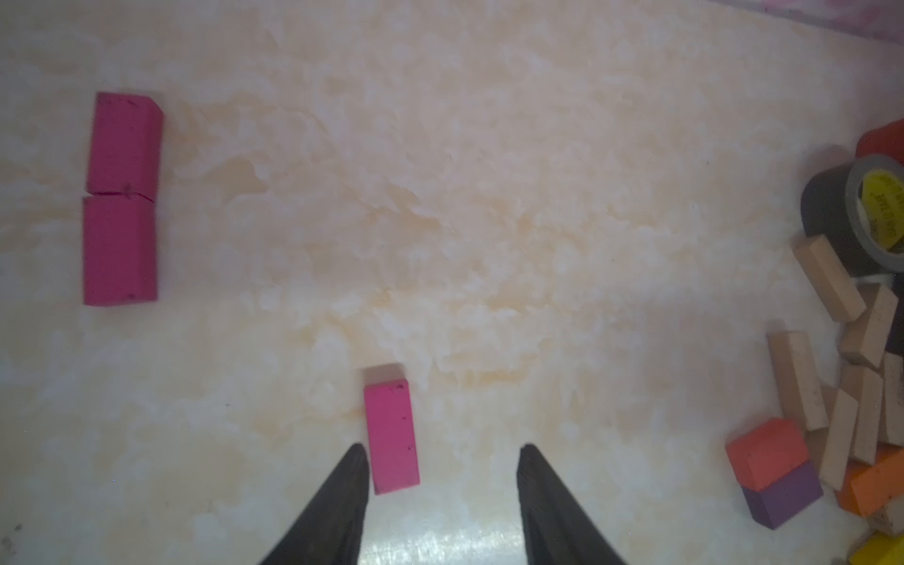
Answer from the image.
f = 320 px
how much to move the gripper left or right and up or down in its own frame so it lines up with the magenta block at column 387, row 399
Left by 35 mm, then down by 64 mm.
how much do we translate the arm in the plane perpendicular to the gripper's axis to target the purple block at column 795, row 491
Right by 275 mm, then down by 160 mm.
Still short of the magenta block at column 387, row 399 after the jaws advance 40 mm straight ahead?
Yes.
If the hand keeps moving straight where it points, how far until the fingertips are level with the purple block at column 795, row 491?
88 mm.
